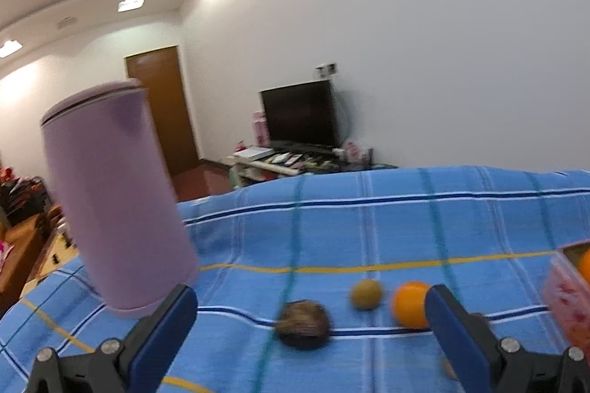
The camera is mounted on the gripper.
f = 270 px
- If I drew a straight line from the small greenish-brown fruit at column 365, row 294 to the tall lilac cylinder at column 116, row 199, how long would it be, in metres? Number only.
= 0.236
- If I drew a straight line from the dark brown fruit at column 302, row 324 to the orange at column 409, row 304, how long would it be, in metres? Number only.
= 0.081
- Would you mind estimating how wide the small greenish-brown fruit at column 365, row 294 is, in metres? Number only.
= 0.030
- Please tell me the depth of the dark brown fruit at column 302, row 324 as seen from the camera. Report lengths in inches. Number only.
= 7.4
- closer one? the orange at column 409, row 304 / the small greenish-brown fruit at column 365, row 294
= orange
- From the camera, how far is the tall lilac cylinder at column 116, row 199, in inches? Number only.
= 8.0
